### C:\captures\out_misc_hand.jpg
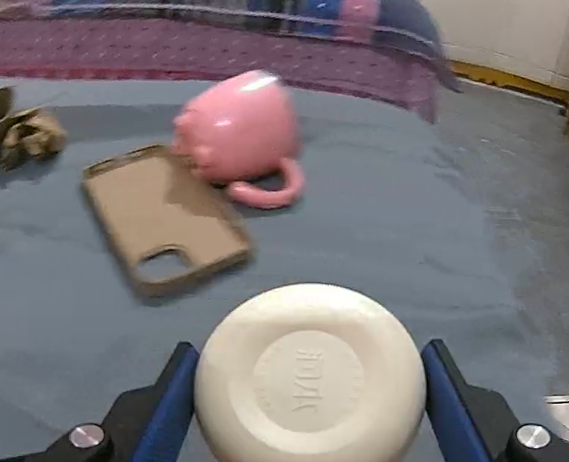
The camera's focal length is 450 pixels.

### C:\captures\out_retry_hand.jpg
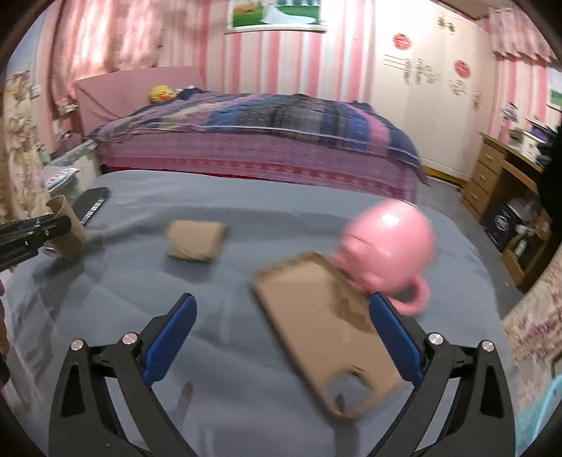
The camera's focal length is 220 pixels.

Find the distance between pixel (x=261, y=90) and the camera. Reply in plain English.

Estimated at 2421 millimeters.

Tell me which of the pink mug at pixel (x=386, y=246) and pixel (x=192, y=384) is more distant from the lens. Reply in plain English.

The pink mug at pixel (x=386, y=246) is deeper.

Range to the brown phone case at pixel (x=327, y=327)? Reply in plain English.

Approximately 154 millimeters.

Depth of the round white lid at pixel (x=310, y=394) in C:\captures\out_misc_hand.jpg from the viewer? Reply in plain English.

The round white lid at pixel (x=310, y=394) in C:\captures\out_misc_hand.jpg sits about 102 millimeters away.

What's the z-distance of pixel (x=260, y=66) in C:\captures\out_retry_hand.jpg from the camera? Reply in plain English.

The camera is 2209 millimeters from pixel (x=260, y=66) in C:\captures\out_retry_hand.jpg.

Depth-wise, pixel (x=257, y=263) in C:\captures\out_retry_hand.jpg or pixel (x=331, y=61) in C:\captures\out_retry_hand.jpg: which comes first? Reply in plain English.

Pixel (x=257, y=263) in C:\captures\out_retry_hand.jpg is closer.

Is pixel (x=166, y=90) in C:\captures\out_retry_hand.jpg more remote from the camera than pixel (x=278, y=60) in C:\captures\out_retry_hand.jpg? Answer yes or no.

No.

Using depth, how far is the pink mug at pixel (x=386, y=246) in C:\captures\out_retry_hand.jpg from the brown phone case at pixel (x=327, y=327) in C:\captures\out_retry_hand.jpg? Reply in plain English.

Roughly 78 millimeters in a straight line.

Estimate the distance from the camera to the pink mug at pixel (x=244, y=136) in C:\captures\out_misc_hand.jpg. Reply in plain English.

305 millimeters from the camera.

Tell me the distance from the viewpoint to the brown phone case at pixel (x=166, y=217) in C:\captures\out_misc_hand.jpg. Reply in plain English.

296 millimeters from the camera.

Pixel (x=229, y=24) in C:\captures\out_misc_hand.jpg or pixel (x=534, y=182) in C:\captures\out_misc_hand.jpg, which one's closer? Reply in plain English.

Closer: pixel (x=229, y=24) in C:\captures\out_misc_hand.jpg

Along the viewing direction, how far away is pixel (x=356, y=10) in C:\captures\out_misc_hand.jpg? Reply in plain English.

Roughly 963 millimeters from the viewpoint.

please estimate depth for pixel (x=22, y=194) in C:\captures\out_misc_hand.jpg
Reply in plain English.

It's roughly 306 millimeters from the lens.

